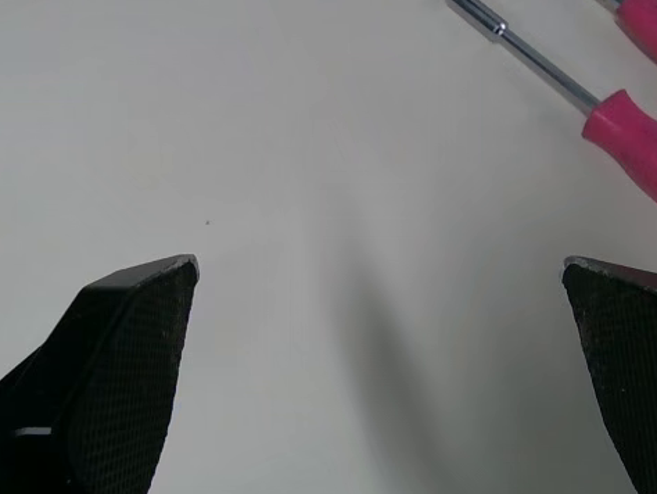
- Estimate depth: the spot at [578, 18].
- 9 in
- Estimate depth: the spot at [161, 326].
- 3 in
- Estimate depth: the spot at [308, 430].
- 7 in
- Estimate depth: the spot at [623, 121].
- 8 in
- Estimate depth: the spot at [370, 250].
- 8 in
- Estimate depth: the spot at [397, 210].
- 8 in
